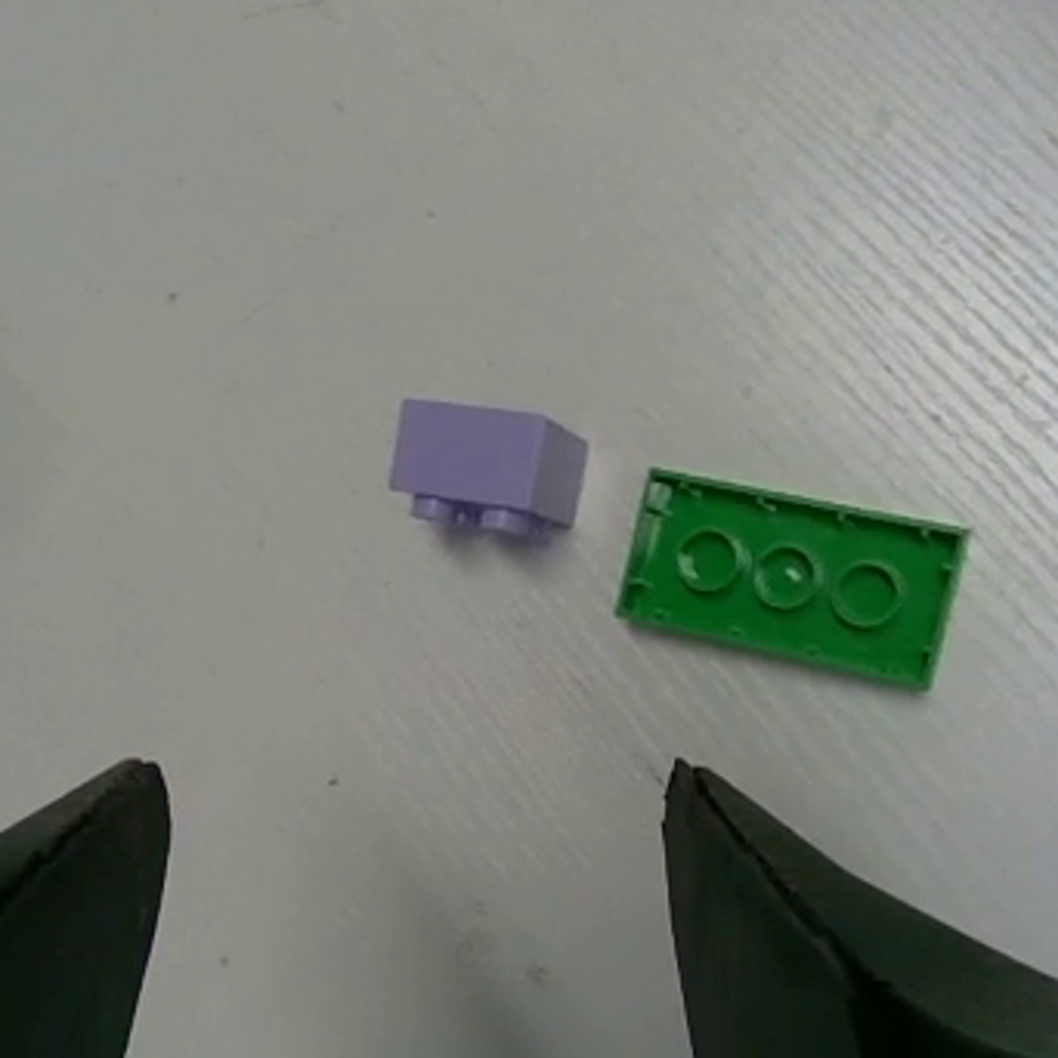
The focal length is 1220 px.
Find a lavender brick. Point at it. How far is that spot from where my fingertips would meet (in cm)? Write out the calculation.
Where the fingertips would meet: at (413, 794), depth: about 14.9 cm
Lavender brick: at (490, 468), depth: about 24.3 cm
Forward = object depth - fingertip depth = 24.3 - 14.9 = 9.4 cm
Right of the fingertips: about 1.1 cm
Down from the fingertips: about -5.5 cm
Total distance = sqrt(forward^2 + right^2 + down^2) = sqrt(9.4^2 + 1.1^2 + (-5.5)^2) = 10.9 cm
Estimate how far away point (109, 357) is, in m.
0.31
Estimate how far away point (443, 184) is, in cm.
28.0
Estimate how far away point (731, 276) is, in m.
0.26
